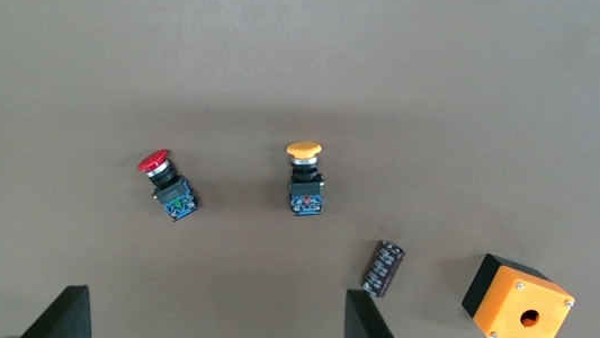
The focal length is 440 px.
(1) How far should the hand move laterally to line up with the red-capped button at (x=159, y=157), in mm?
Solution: Left: 89 mm.
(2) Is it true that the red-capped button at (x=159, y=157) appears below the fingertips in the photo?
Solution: No.
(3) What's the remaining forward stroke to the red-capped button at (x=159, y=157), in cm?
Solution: 33.1 cm.
